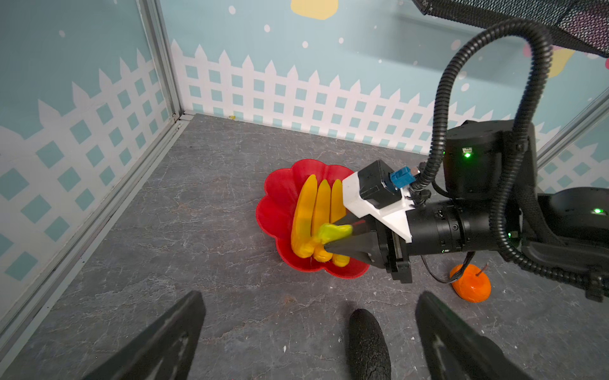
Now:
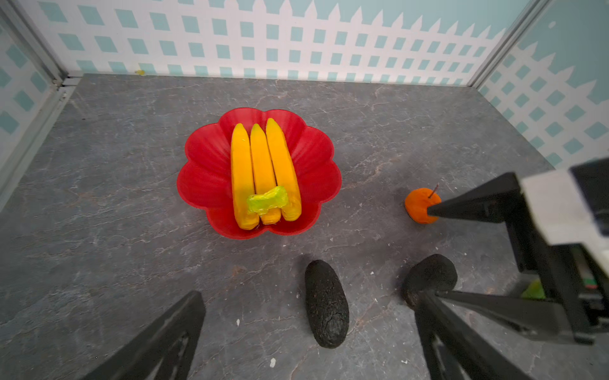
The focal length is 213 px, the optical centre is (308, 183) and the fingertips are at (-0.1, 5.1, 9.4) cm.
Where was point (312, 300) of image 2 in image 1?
[357, 347]
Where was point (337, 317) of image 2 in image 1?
[380, 369]
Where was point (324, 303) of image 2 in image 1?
[369, 352]
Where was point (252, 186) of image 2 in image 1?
[310, 225]
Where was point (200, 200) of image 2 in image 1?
[270, 229]
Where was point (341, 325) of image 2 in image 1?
[384, 379]
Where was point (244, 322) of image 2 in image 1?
[290, 350]
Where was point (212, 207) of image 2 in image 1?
[278, 236]
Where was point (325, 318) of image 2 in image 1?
[369, 367]
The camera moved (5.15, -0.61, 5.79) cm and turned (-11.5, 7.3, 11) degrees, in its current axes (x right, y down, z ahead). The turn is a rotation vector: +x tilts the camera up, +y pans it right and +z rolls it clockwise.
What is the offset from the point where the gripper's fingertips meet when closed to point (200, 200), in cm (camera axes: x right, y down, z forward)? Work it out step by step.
In image 1: (270, 229)
Lens distortion: small
With the camera's turn undone = (270, 229) rotated by (11.5, -7.3, -11) degrees = (248, 195)
Parallax in x = 248 − 200 = 48 px
Pixels from centre = 248 − 308 = -60 px
Depth = (focal length × move right − pixels from centre × move ahead) / parallax = (213 × 5.15 − (-60) × 5.79) / 48 = (1096.95 − (-347.4)) / 48 = 1444.35 / 48 = 30.1 cm
Right of the camera = (x − centre x) × depth / focal length = (200 − 308) × 30.1 / 213 = -15.3 cm
Down from the camera = (y − centre y) × depth / focal length = (200 − 183) × 30.1 / 213 = 2.4 cm
Offset = (right, down, depth) − fingertips = (-15.3, 2.4, 30.1) − (-0.1, 5.1, 9.4) = (-15.2, -2.7, 20.7) cm
Between the fingers? no
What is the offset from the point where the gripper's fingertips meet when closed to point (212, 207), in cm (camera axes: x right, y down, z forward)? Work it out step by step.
In image 1: (278, 236)
Lens distortion: small
With the camera's turn undone = (278, 236) rotated by (11.5, -7.3, -11) degrees = (258, 200)
Parallax in x = 258 − 212 = 46 px
Pixels from centre = 258 − 308 = -50 px
Depth = (focal length × move right − pixels from centre × move ahead) / parallax = (213 × 5.15 − (-50) × 5.79) / 46 = (1096.95 − (-289.5)) / 46 = 1386.45 / 46 = 30.1 cm
Right of the camera ≈ -13.6 cm
Down from the camera ≈ 3.2 cm
Offset = (right, down, depth) − fingertips = (-13.6, 3.2, 30.1) − (-0.1, 5.1, 9.4) = (-13.5, -1.9, 20.7) cm
Between the fingers? no
